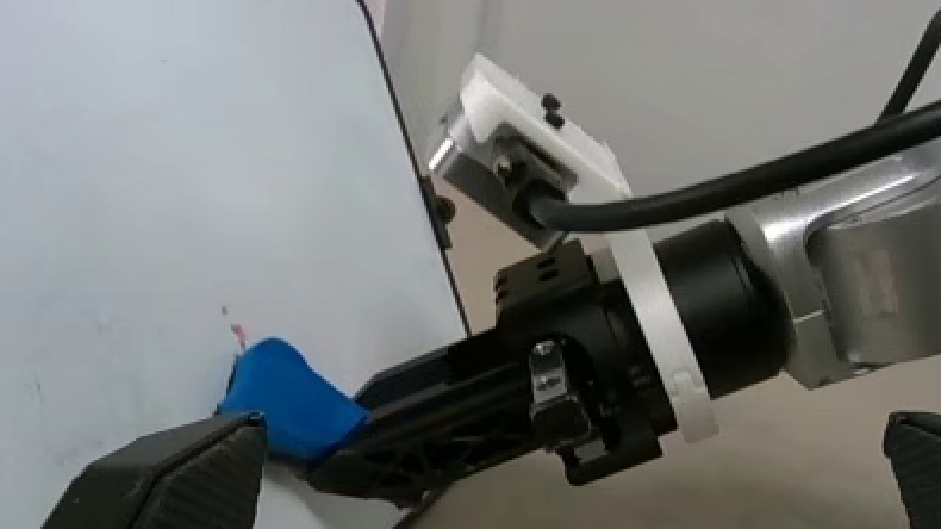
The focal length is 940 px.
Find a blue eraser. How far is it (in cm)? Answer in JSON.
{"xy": [275, 382], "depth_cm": 27.1}
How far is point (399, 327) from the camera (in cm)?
35.1
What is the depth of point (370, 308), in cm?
33.7
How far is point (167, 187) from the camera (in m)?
0.262
